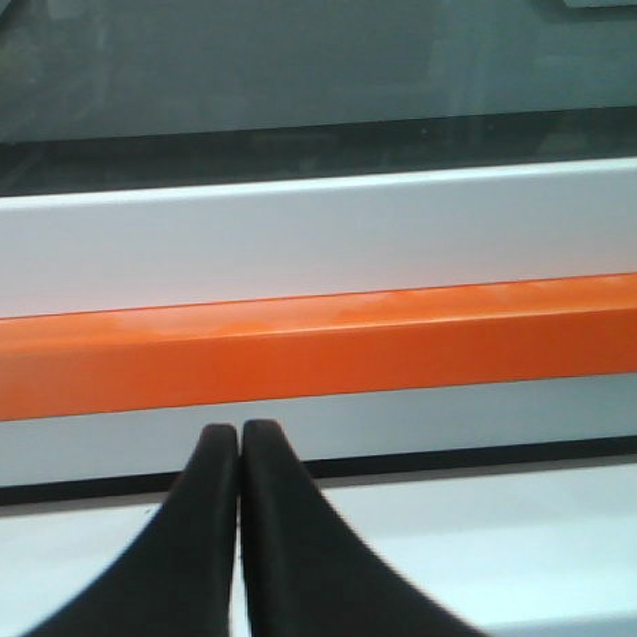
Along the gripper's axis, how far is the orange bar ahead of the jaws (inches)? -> 2.8 inches
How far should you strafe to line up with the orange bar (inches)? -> right by 0.2 inches
